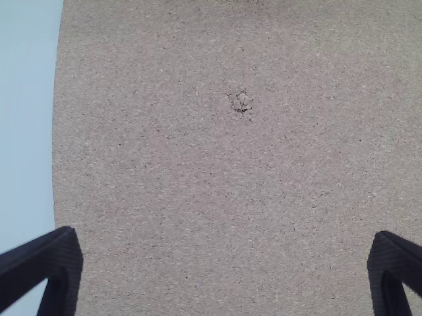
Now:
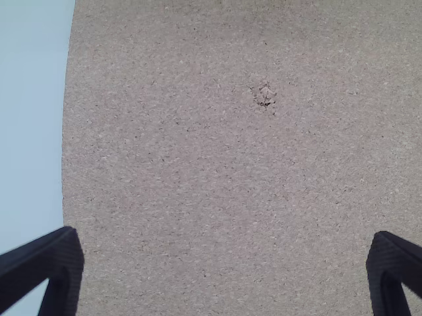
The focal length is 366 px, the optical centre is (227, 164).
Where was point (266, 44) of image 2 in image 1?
[243, 50]
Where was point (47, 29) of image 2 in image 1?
[35, 41]
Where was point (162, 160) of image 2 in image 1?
[144, 166]
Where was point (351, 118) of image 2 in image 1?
[329, 122]
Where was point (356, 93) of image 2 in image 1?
[333, 97]
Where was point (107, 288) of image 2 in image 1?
[96, 288]
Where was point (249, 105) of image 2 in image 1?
[226, 112]
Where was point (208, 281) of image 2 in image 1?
[190, 281]
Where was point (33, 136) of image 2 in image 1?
[25, 144]
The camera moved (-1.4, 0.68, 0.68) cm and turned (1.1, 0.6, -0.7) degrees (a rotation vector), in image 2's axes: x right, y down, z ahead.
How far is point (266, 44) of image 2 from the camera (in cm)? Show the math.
Match in image 1: (243, 50)
Lens distortion: too large to triangulate
Depth by eye ~ 19.7 cm
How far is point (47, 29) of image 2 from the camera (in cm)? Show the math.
Match in image 1: (35, 41)
Lens distortion: too large to triangulate
Depth by eye ~ 20.4 cm
